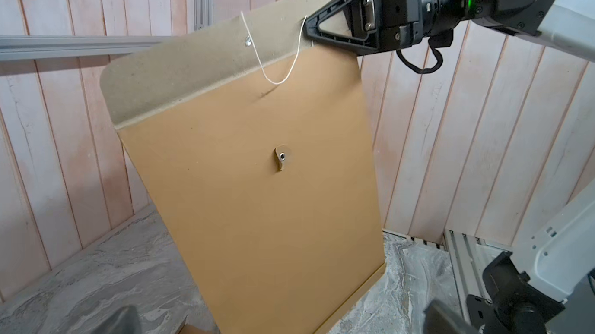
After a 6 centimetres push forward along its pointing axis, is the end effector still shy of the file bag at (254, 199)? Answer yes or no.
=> Yes
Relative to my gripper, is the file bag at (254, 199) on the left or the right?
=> left
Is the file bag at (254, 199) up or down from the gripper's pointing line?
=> Down
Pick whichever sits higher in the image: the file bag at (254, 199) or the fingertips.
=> The file bag at (254, 199)
